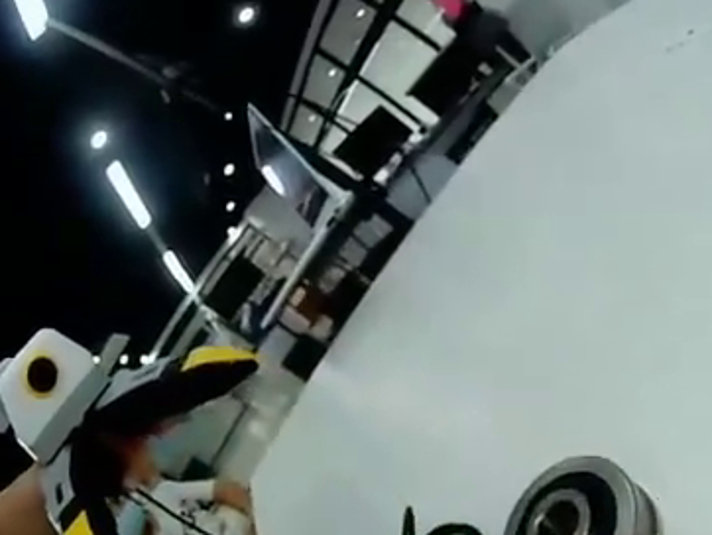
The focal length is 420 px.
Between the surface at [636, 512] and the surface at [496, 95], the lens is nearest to the surface at [636, 512].
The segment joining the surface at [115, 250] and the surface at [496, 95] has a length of 3.13 m.
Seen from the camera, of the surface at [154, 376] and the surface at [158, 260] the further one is the surface at [158, 260].
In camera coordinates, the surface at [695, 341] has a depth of 0.10 m.
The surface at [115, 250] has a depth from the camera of 3.22 m.
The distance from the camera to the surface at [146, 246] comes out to 3.62 m.
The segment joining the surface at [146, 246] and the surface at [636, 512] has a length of 4.11 m.
